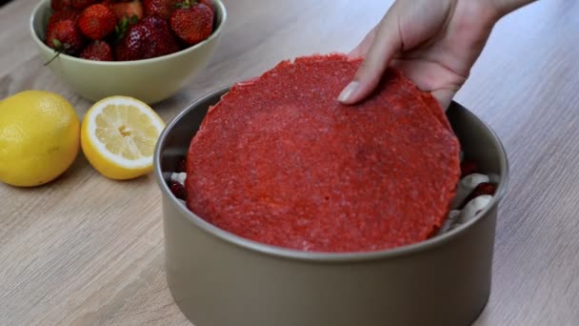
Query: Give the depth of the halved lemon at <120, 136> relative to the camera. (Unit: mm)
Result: ~863 millimeters
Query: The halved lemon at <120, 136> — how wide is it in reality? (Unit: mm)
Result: ~56 millimeters
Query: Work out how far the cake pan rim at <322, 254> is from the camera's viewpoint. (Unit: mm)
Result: ~644 millimeters
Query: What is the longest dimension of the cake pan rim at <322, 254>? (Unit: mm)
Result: ~183 millimeters
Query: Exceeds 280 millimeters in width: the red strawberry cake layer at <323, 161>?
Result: No
